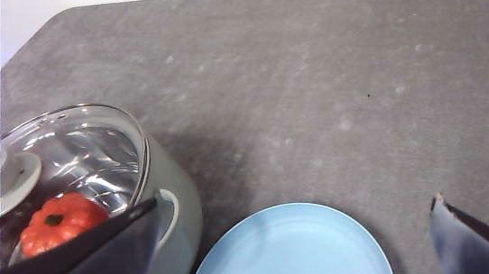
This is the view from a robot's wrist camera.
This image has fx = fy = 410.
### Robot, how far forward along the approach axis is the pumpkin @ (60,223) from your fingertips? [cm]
It's 21.4 cm.

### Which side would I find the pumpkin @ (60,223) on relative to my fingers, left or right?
Pretty sure it's left.

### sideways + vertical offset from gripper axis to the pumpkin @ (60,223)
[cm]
It's 22.2 cm to the left and 15.0 cm down in the gripper's frame.

